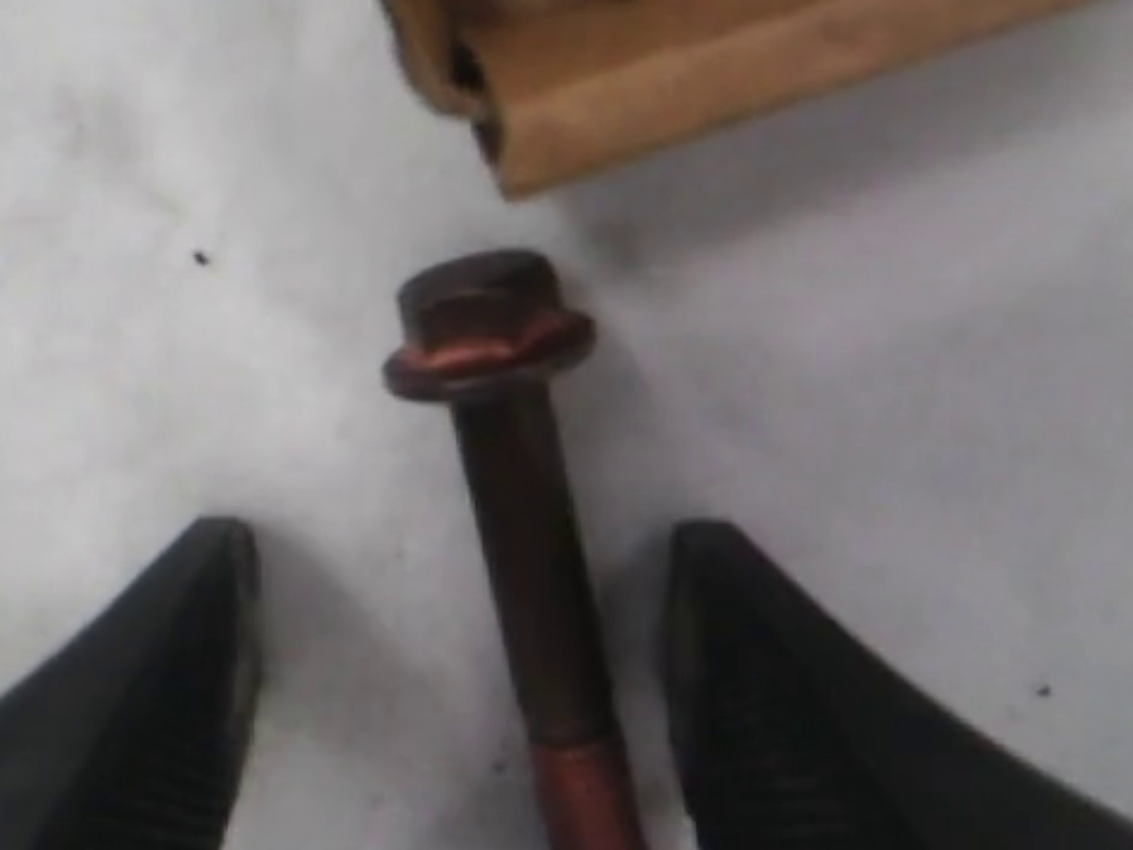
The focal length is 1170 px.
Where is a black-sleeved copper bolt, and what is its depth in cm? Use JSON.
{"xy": [488, 320], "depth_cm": 10.5}
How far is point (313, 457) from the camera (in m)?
0.122
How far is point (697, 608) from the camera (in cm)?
10.7
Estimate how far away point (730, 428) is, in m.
0.123
